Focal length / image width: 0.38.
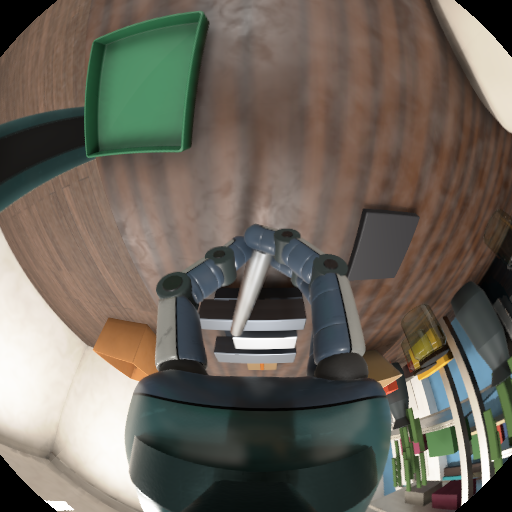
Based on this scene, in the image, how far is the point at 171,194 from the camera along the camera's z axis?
0.220m

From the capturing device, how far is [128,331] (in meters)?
1.826

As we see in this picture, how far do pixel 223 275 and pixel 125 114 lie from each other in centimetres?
22.8

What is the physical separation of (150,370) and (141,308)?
32.29 inches

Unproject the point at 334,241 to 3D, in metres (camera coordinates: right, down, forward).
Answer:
(0.109, -0.020, 0.256)

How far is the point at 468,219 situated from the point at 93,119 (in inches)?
24.37

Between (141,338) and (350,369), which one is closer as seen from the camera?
(350,369)

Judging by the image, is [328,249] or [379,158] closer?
[379,158]

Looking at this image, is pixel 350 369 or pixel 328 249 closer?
pixel 350 369

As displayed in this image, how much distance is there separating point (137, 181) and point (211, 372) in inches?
25.44

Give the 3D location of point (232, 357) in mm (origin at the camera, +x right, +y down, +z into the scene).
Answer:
(-47, 201, 349)

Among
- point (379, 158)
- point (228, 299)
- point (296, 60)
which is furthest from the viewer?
point (228, 299)

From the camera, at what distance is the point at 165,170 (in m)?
0.200

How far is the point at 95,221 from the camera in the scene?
1121 mm

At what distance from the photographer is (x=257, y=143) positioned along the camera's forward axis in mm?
183

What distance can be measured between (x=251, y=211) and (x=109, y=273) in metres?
1.835

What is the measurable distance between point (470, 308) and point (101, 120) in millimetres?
824

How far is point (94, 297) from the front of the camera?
172.4 cm

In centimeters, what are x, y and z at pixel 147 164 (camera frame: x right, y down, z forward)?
(-13.2, -11.1, 19.4)

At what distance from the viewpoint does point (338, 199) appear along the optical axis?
0.717ft

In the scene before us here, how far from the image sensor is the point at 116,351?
1.597m

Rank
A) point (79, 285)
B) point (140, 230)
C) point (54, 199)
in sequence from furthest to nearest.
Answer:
point (79, 285), point (54, 199), point (140, 230)

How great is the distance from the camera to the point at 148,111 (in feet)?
0.495
